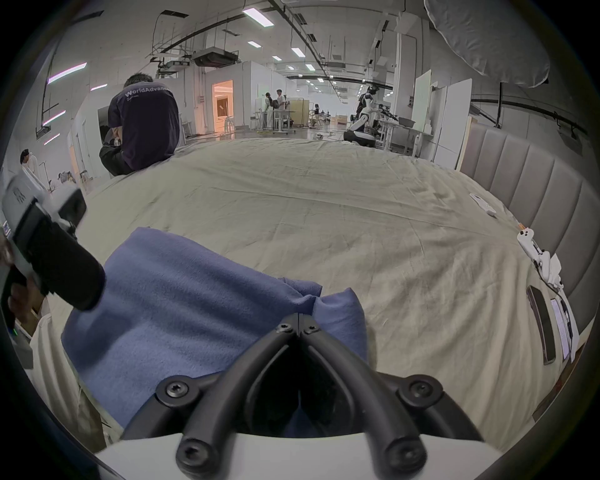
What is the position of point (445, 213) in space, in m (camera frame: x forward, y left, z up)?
(0.298, -0.316, 0.058)

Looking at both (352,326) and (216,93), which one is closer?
(352,326)

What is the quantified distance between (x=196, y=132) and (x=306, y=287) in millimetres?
7974

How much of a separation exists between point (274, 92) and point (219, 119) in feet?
8.30

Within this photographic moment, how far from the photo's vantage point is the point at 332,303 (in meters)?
0.13

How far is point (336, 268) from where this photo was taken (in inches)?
7.02

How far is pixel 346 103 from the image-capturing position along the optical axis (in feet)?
16.65

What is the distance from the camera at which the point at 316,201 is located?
28.8cm

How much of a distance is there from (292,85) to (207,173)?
7213mm

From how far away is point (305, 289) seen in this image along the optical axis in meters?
0.15

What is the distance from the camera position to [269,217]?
245mm

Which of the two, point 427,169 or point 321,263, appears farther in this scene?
point 427,169

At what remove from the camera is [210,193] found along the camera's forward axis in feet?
1.00

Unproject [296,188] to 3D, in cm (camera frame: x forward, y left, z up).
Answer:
(32.5, 0.8, 9.8)

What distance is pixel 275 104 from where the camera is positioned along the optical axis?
4.80 meters

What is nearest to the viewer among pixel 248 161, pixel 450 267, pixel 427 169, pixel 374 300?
pixel 374 300

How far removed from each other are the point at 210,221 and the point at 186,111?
8164mm

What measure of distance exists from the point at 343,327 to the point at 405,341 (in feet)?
0.21

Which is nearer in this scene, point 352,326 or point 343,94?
point 352,326

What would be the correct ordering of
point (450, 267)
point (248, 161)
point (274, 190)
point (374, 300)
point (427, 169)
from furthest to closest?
point (427, 169) > point (248, 161) > point (274, 190) > point (450, 267) > point (374, 300)

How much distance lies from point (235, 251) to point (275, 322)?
0.10m

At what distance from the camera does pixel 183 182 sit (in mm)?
358

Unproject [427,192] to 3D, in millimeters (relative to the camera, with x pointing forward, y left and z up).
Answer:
(381, -336, 128)
